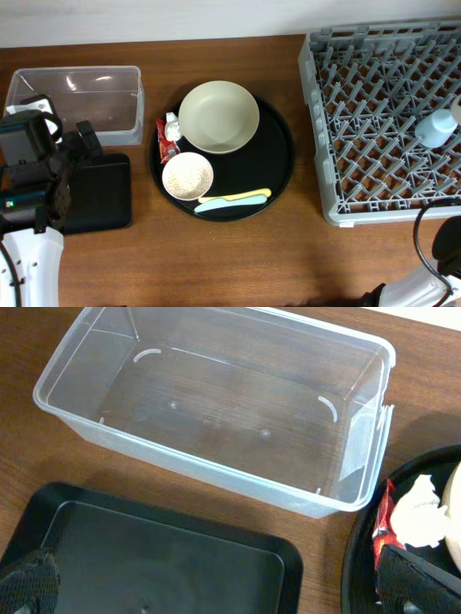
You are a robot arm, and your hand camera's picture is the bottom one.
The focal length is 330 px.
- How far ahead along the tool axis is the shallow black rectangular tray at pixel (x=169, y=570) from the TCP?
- approximately 6.7 inches
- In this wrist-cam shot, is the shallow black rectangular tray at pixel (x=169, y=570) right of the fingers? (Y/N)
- N
